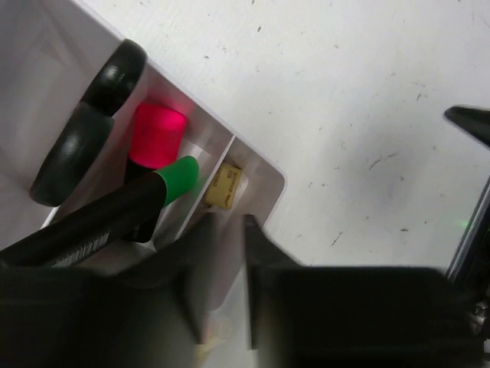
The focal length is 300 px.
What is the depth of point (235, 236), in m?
0.22
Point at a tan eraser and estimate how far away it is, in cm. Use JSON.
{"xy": [223, 186], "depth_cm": 22.8}
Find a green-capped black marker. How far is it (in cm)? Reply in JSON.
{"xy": [178, 178], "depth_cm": 15.7}
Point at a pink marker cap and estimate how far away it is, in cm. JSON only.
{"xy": [158, 134], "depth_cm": 16.0}
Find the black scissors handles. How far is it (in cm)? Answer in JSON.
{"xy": [84, 129], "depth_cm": 8.6}
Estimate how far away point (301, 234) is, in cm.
26.8
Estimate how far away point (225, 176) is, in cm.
22.8
